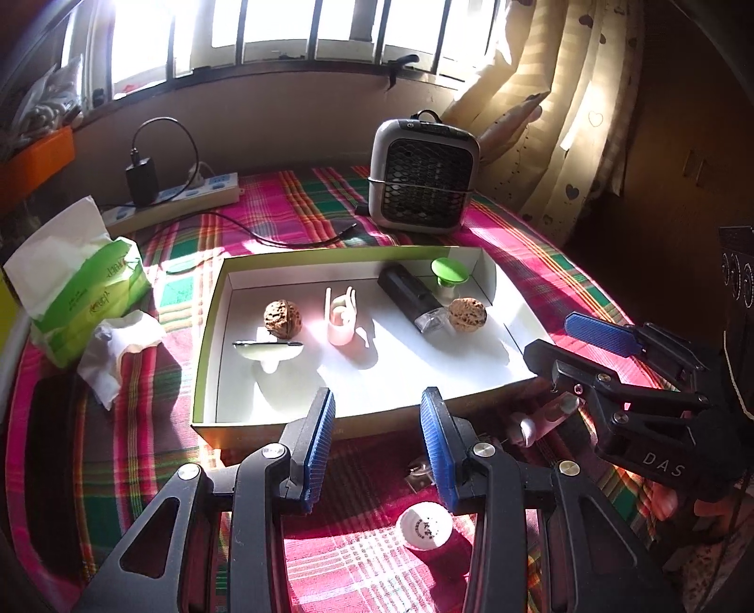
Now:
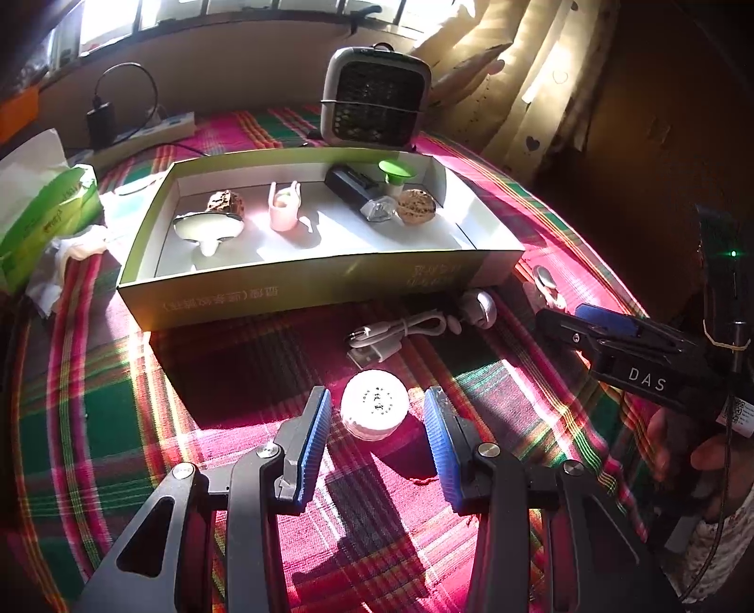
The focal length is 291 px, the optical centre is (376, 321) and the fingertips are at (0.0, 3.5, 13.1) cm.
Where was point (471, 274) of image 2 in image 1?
[517, 394]
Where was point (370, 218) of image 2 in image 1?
[424, 330]
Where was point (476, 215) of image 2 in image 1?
[524, 321]
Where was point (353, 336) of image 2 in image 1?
[411, 468]
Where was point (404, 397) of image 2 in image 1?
[449, 520]
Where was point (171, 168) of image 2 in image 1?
[221, 261]
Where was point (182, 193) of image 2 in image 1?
[234, 286]
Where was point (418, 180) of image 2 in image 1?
[468, 277]
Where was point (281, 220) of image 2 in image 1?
[339, 337]
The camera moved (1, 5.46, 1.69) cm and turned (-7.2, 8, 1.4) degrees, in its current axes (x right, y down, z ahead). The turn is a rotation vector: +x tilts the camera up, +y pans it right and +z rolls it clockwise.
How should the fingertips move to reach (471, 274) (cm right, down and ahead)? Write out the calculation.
Same point in image 1: (517, 394)
Lens distortion: too large to triangulate
Depth by eye: about 17.8 cm
Right of the camera: about 6.1 cm
Down from the camera: about -3.0 cm
Offset = (right, down, depth) - fingertips = (6.1, -3.0, 17.8) - (0.0, 3.5, 13.1) = (6.1, -6.5, 4.7) cm
Between the fingers? no
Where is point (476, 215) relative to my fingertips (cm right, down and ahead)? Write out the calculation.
Same point in image 1: (524, 321)
Lens distortion: too large to triangulate
Depth by eye: about 21.5 cm
Right of the camera: about 8.1 cm
Down from the camera: about -8.5 cm
Offset = (right, down, depth) - fingertips = (8.1, -8.5, 21.5) - (0.0, 3.5, 13.1) = (8.1, -12.0, 8.4) cm
Between the fingers? no
